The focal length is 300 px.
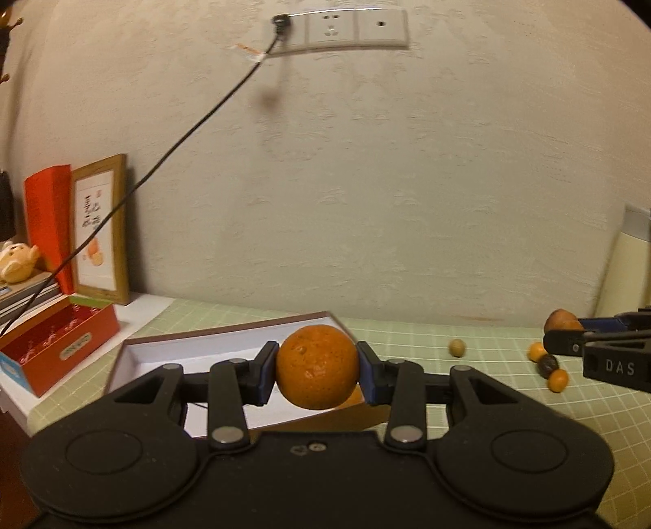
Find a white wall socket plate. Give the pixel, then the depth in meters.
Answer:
(342, 30), 0.396 meters

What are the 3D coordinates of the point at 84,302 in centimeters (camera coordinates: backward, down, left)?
(-49.6, 5.5, 49.0)

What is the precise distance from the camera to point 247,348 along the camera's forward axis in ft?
1.474

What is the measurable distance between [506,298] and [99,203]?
0.904 m

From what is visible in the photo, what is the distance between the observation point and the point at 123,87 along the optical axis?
51.8 centimetres

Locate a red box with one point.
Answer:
(57,341)

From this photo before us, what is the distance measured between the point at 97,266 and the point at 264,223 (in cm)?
45.6

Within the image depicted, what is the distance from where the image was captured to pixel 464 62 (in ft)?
1.225

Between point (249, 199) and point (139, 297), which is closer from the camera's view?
point (249, 199)

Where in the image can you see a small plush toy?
(14, 261)

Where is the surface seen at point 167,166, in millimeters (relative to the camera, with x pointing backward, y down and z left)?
(-560, -234, 322)

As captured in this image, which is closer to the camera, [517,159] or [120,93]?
[517,159]

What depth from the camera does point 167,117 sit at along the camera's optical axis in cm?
52.3

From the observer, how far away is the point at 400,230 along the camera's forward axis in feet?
1.642

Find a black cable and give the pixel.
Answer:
(160,162)

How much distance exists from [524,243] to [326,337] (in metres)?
0.487

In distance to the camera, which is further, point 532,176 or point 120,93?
point 120,93

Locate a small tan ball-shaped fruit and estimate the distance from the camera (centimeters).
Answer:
[456, 348], 41.0 centimeters

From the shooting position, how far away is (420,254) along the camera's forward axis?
50.4 cm

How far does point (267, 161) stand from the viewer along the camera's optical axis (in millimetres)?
513

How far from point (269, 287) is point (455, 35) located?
1.950ft

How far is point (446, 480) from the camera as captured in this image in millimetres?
44
